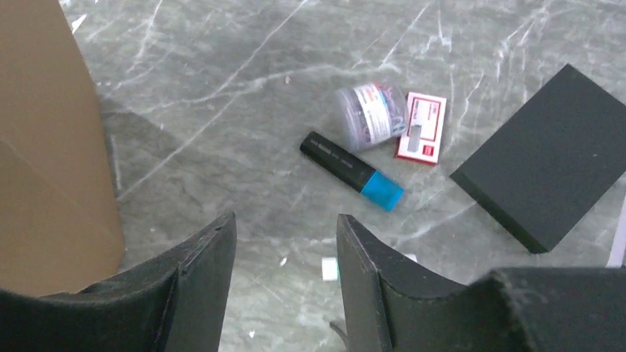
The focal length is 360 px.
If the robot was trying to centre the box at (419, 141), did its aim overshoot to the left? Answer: yes
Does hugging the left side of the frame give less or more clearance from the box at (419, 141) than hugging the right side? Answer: more
